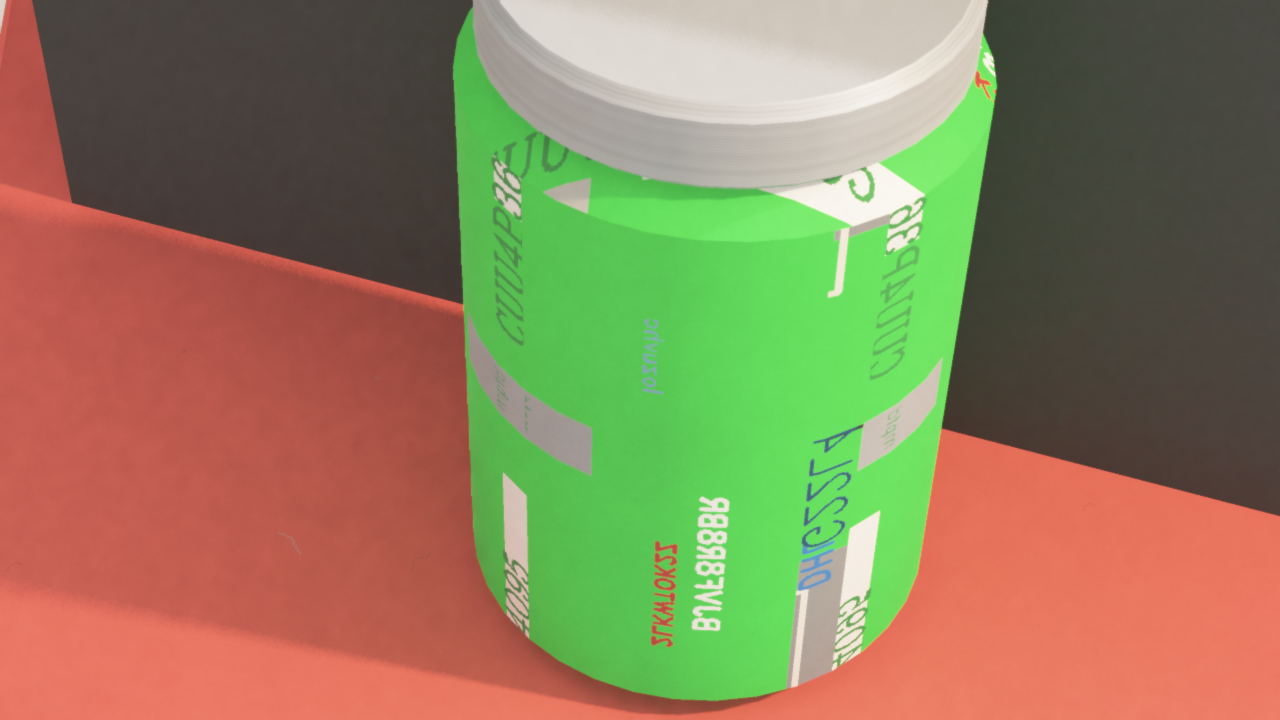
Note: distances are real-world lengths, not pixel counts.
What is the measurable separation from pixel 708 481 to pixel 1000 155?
3.42 inches

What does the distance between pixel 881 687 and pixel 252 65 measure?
0.17 m

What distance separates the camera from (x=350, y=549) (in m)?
0.42

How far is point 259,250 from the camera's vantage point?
0.48 metres

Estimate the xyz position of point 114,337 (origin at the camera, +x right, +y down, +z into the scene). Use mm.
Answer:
(-104, -4, 459)

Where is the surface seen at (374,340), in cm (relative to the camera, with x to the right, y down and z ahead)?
(-5.3, -0.4, 46.0)

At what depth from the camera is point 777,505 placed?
0.36 meters

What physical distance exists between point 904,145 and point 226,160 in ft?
0.61

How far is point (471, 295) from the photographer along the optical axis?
363 mm

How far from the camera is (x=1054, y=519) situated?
43.0 centimetres

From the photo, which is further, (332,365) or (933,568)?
(332,365)

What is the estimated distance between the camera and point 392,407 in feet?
1.47

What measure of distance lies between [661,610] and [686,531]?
2.0 centimetres

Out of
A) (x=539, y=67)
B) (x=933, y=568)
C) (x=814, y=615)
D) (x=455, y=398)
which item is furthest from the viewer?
(x=455, y=398)

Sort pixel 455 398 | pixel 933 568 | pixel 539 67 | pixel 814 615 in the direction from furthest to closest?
pixel 455 398 → pixel 933 568 → pixel 814 615 → pixel 539 67

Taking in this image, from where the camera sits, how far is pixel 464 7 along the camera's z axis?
0.42 meters

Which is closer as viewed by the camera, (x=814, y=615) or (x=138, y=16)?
(x=814, y=615)

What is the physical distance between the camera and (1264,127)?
0.38 metres

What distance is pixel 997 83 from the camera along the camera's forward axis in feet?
1.27

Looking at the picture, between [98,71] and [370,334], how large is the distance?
7.5 centimetres

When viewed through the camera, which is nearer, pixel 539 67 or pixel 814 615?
pixel 539 67

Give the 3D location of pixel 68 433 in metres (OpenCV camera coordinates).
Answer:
(-0.109, 0.014, 0.440)

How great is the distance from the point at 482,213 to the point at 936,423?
0.283ft
